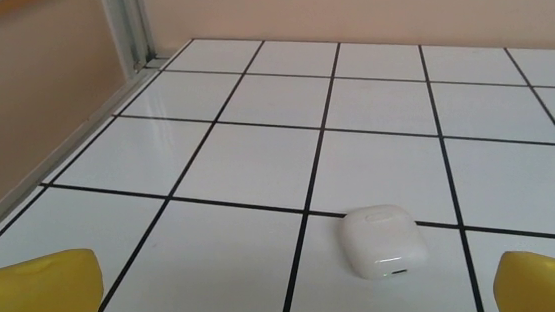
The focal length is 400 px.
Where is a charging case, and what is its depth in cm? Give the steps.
Position in the image: (380, 237)
Endpoints: (345, 252), (417, 228)
Size in pixels = sqrt((417 - 345)**2 + (252 - 228)**2) = 76 px
Actual size ~ 4.5 cm
Distance from the camera = focal length * actual size / size in pixels = 400 * 4.5 / 76 = 23.7 cm
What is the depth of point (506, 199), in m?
0.268
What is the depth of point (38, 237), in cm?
25.8
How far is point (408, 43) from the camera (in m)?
0.502
